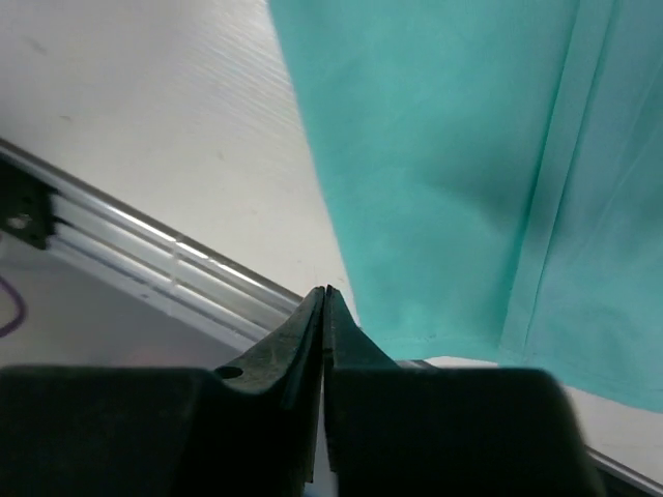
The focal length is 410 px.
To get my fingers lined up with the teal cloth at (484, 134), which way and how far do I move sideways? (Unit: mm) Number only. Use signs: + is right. +68
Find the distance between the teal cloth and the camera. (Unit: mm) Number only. 179
